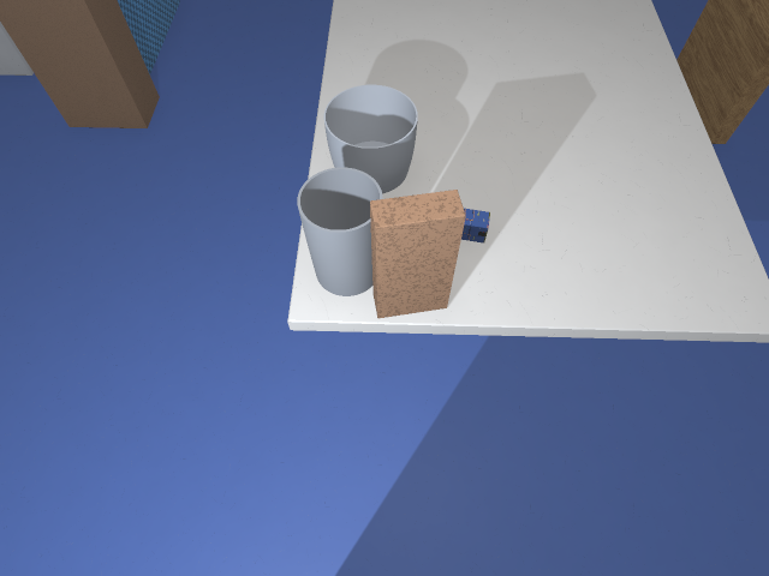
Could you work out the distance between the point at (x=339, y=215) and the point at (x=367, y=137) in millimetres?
229 millimetres
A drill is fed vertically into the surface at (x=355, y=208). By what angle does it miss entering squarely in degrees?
88°
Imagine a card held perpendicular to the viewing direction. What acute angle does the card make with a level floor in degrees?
32°
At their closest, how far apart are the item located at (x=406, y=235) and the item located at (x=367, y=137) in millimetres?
178 millimetres
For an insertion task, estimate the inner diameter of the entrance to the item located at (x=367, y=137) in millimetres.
137 millimetres
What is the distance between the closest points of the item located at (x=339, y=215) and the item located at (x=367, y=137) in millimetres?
86 millimetres
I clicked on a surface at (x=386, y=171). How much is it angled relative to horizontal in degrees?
85°
